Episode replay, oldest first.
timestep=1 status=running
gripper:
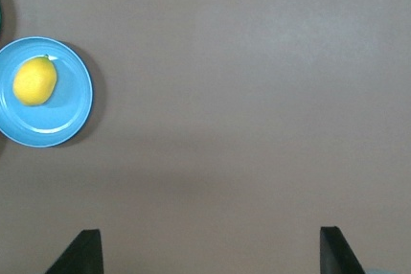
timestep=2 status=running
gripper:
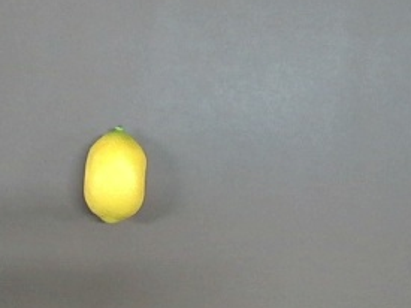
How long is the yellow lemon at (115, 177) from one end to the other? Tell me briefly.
Estimated 3.5 inches.

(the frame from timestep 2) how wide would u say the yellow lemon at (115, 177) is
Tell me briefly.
Close to 2.3 inches.

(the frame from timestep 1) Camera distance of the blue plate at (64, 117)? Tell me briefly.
The camera is 26.4 inches from the blue plate at (64, 117).

